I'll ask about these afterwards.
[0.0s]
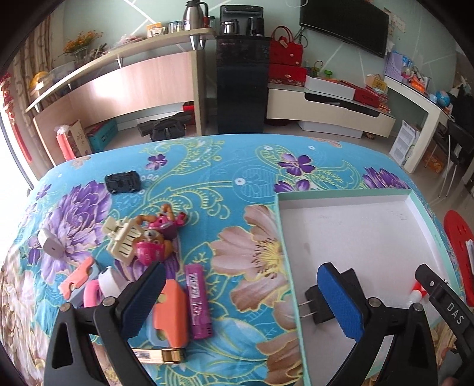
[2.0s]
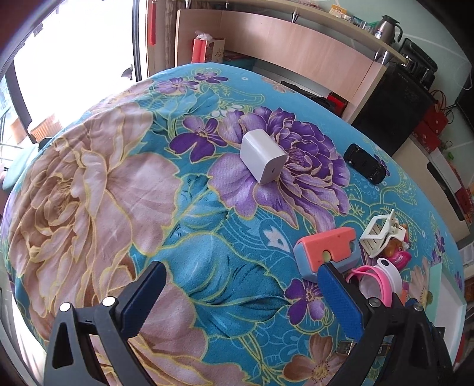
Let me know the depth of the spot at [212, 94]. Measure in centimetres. About 25.5 cm
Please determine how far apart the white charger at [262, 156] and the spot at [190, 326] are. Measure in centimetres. About 15.5 cm
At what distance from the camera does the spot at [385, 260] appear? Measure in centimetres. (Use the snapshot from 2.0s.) About 13.3 cm
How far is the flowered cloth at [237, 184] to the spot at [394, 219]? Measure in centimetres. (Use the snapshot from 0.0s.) About 27.3 cm
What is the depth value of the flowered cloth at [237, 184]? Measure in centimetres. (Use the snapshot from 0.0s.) About 26.7 cm
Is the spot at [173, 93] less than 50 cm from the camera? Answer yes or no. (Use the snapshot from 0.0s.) No
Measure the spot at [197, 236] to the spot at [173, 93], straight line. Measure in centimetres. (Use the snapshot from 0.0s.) About 129.3 cm
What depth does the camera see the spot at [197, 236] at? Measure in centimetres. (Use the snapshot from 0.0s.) About 21.5 cm
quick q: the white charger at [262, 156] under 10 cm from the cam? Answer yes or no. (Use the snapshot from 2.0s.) No
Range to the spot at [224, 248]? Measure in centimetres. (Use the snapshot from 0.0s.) About 20.5 cm
